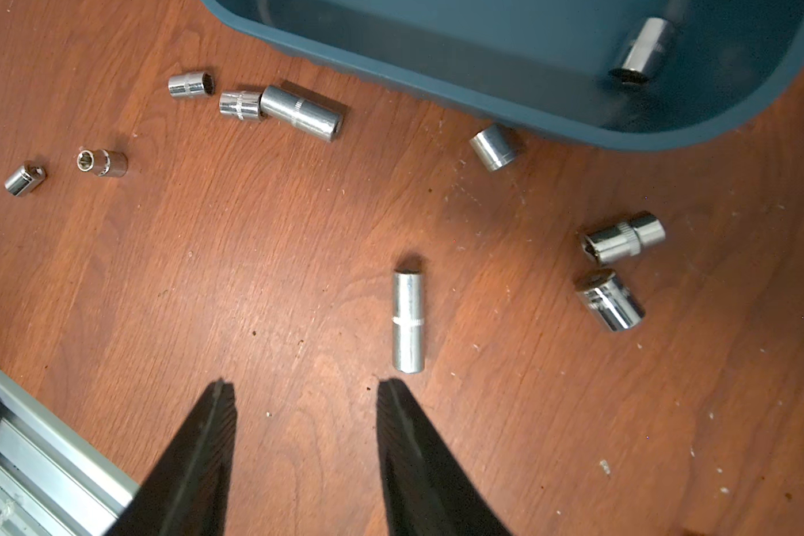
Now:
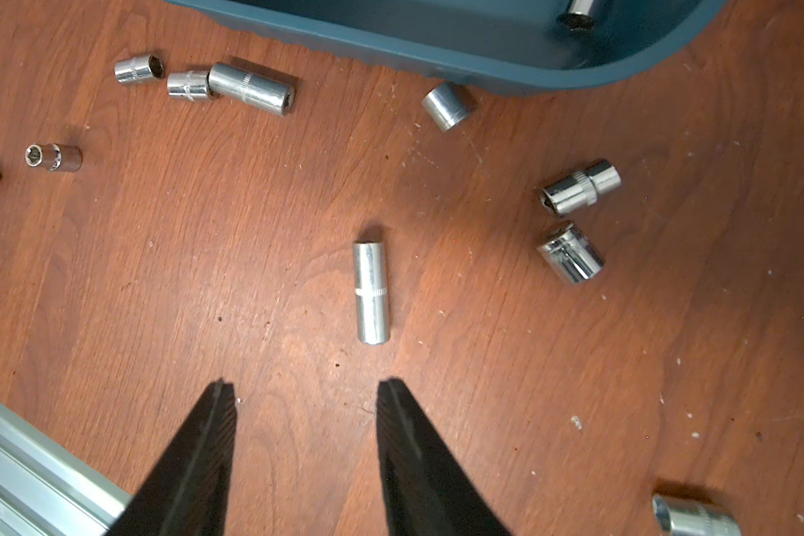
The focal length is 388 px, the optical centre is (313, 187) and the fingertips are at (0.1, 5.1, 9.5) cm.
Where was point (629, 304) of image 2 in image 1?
[665, 356]
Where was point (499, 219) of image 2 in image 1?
[539, 260]
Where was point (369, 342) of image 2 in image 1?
[404, 370]
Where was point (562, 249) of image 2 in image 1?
[603, 296]
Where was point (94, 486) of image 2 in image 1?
[117, 484]
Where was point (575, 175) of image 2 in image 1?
[620, 226]
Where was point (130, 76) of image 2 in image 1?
[182, 90]
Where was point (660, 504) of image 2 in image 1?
out of view
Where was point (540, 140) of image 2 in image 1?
[584, 187]
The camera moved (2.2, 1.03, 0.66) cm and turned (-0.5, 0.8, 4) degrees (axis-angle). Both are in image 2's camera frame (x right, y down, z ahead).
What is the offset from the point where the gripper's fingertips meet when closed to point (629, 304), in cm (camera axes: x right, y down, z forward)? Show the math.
Same point in image 1: (665, 356)
Lens distortion: small
Corrected for the turn = (665, 356) rotated by (0.5, -0.8, -4) degrees = (665, 326)
Disparity in x = 665 − 629 = 36 px
Pixels from centre = 665 − 313 = 352 px
Depth = (focal length × move right − pixels from centre × move ahead) / disparity = (388 × 2.2 − 352 × 0.66) / 36 = (853.6 − 232.32) / 36 = 621.28 / 36 = 17.3 cm
Right of the camera ≈ 14.2 cm
Down from the camera ≈ 4.9 cm
From the fingertips = (right, down, depth) − fingertips = (14.2, 4.9, 17.3) − (0.1, 5.1, 9.5) = (14.1, -0.2, 7.8) cm
Between the fingers? no
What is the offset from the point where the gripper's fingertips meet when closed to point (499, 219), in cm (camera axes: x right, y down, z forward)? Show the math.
Same point in image 1: (539, 260)
Lens distortion: small
Corrected for the turn = (539, 260) rotated by (0.5, -0.8, -4) degrees = (536, 240)
Disparity in x = 536 − 499 = 37 px
Pixels from centre = 536 − 313 = 223 px
Depth = (focal length × move right − pixels from centre × move ahead) / disparity = (388 × 2.2 − 223 × 0.66) / 37 = (853.6 − 147.18) / 37 = 706.42 / 37 = 19.1 cm
Right of the camera = (x − centre x) × depth / focal length = (499 − 313) × 19.1 / 388 = 9.2 cm
Down from the camera = (y − centre y) × depth / focal length = (219 − 187) × 19.1 / 388 = 1.6 cm
From the fingertips = (right, down, depth) − fingertips = (9.2, 1.6, 19.1) − (0.1, 5.1, 9.5) = (9.1, -3.5, 9.6) cm
Between the fingers? no
